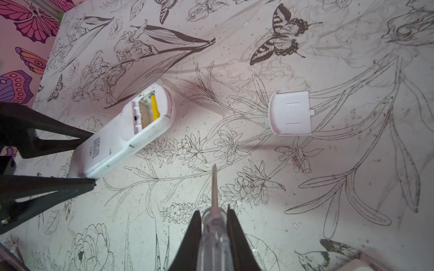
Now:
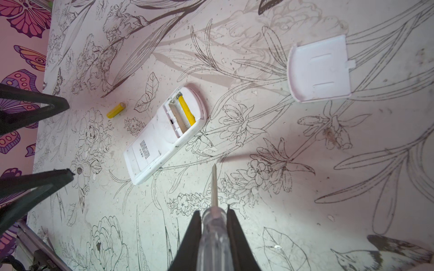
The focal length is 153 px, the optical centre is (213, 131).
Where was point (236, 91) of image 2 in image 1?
[229, 120]
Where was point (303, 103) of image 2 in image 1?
[279, 136]
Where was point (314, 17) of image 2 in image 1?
[289, 75]
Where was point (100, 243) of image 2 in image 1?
[82, 252]
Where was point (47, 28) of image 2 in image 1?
[53, 35]
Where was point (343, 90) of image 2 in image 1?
[306, 129]
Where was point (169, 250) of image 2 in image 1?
[158, 256]
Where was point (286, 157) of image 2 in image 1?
[265, 176]
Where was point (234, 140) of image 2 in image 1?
[225, 159]
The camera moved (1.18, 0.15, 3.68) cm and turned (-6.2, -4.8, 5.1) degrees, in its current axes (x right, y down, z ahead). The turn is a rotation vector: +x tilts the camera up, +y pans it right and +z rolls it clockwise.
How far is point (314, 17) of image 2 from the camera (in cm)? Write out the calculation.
Match in image 1: (289, 75)
Lens distortion: small, but non-square pixels can throw off triangulation
Estimated depth ≈ 13.7 cm
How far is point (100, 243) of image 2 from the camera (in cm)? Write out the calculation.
Match in image 1: (82, 252)
Lens distortion: small, but non-square pixels can throw off triangulation
Estimated depth ≈ 26.9 cm
